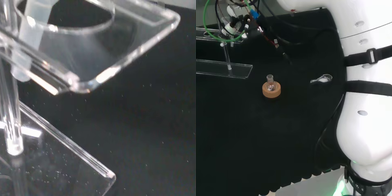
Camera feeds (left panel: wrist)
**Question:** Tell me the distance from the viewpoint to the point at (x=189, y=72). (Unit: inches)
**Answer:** 16.3

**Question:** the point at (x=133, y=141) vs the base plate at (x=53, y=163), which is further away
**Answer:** point at (x=133, y=141)

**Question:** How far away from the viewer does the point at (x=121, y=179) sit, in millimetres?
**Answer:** 261

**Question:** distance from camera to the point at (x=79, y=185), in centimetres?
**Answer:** 24.5

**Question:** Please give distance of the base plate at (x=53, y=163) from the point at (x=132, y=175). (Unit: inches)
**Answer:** 3.3

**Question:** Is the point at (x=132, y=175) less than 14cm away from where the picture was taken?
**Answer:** no

